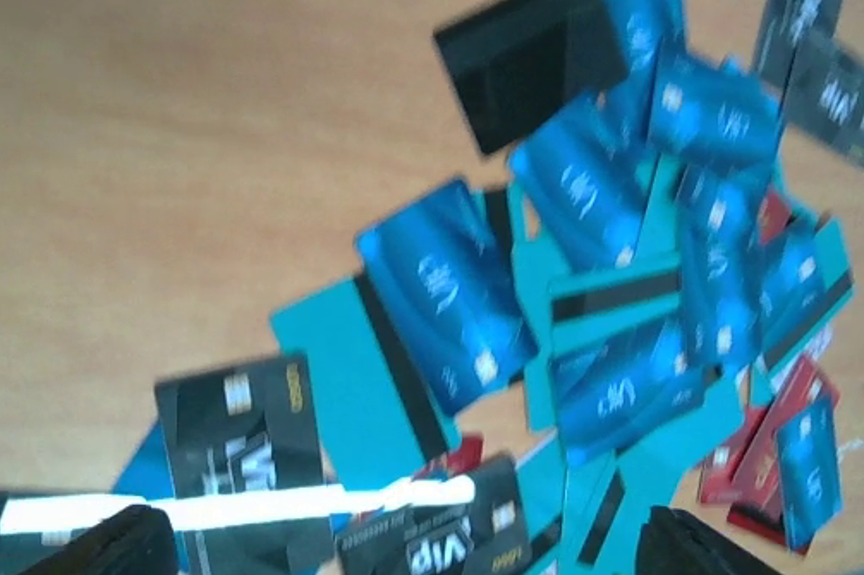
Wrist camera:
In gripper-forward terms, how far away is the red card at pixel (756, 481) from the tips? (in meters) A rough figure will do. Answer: 0.22 m.
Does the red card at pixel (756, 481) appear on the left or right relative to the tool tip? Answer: Should be right.
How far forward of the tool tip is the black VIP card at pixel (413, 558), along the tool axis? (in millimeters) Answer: 132 mm or so.
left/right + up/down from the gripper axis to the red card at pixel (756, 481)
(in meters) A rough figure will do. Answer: The gripper should go 0.19 m to the right and 0.18 m down.
